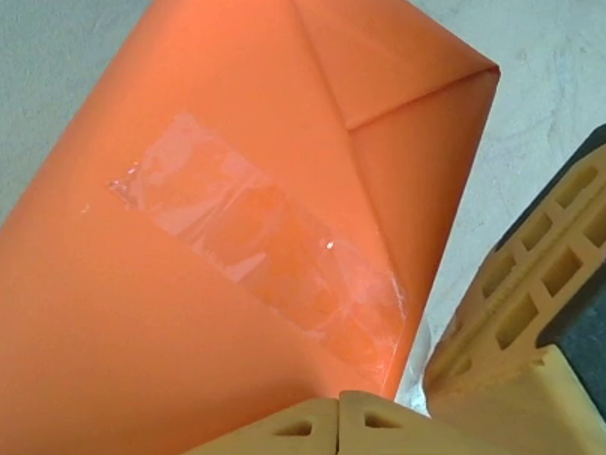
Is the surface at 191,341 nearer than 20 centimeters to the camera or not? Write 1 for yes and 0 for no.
1
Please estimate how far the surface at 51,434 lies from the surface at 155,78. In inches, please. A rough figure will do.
2
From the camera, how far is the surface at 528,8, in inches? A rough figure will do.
14
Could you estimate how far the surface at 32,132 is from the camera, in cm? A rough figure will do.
23
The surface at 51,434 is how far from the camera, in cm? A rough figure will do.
8
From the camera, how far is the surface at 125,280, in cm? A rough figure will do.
9
